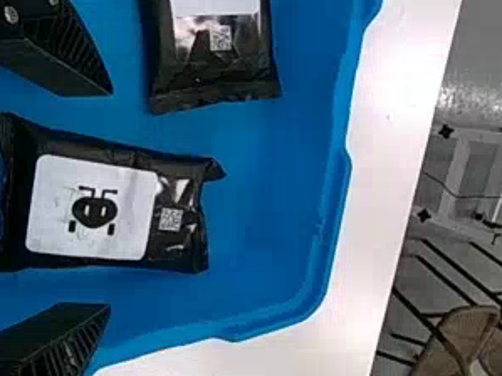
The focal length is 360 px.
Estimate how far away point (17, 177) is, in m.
0.192
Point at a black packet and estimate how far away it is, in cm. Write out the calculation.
Position in the image: (99, 205)
Endpoints: (4, 192), (200, 196)
Size in pixels = sqrt((200 - 4)^2 + (196 - 192)^2) = 196 px
Real size: about 11.0 cm
Distance = focal length * real size / size in pixels = 360 * 11.0 / 196 = 20.2 cm
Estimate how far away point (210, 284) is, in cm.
26.4
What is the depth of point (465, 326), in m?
1.387
